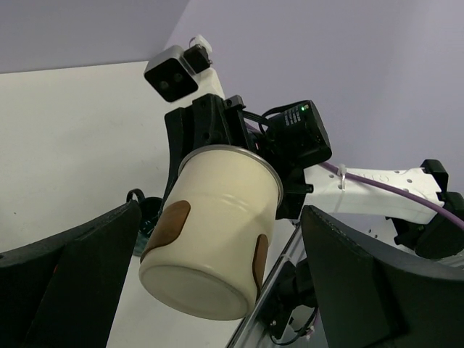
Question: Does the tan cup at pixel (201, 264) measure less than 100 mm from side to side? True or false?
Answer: true

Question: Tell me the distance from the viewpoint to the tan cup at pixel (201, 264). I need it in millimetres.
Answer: 129 mm

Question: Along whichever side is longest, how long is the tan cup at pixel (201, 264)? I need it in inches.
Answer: 4.0 in

